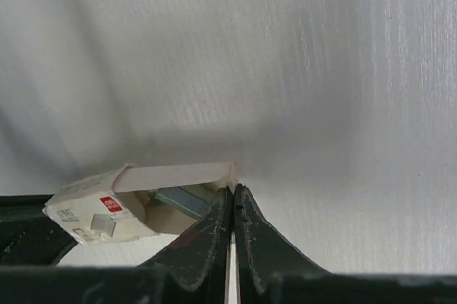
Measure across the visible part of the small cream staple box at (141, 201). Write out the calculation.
True span ~ 3.1 cm
Edge pixels: (137, 166), (145, 236)
Apparent span = sqrt((145 - 137)**2 + (236 - 166)**2) = 70 px
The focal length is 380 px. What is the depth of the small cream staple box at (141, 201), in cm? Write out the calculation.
Distance from the camera = focal length * true span / apparent span = 380 * 3.1 / 70 = 16.8 cm
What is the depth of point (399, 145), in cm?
13.1
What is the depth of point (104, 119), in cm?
17.1
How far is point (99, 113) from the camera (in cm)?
17.0
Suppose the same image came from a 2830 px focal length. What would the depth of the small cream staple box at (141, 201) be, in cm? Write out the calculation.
Distance from the camera = focal length * true span / apparent span = 2830 * 3.1 / 70 = 125.3 cm
